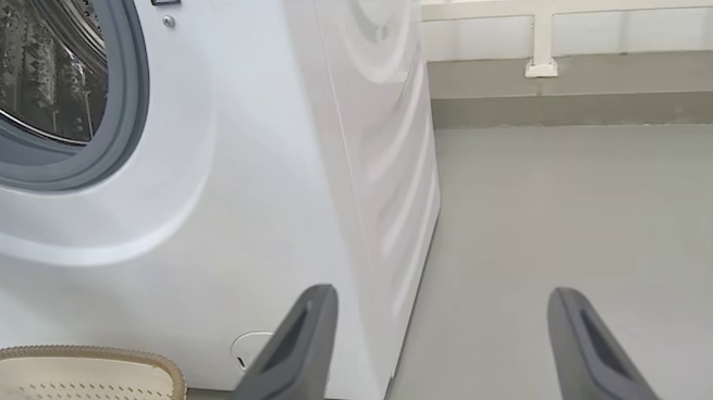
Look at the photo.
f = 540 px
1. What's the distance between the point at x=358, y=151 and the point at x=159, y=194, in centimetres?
18.0 centimetres
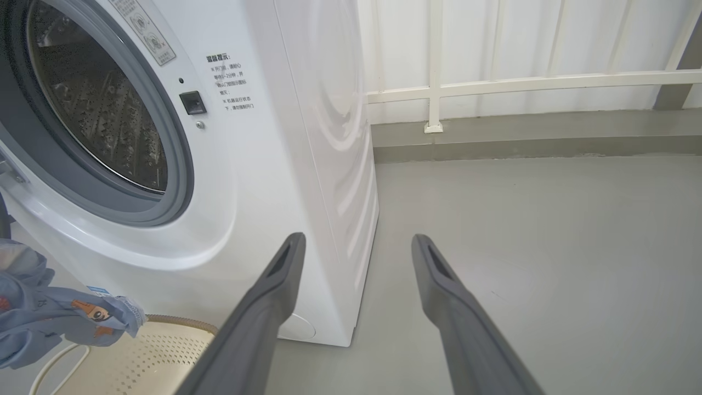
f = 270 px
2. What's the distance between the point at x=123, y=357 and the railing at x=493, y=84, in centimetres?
122.1 centimetres
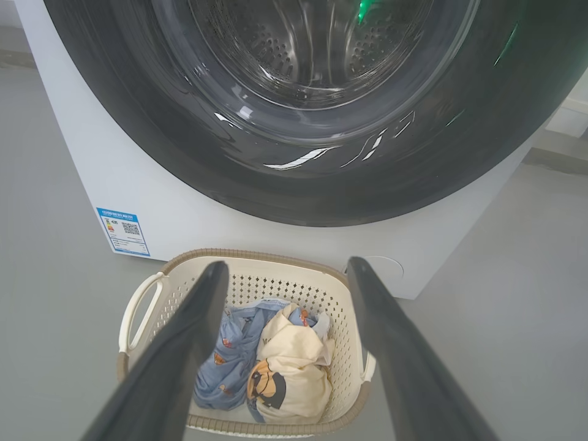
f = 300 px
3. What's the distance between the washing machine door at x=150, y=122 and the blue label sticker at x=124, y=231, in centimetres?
25.2 centimetres
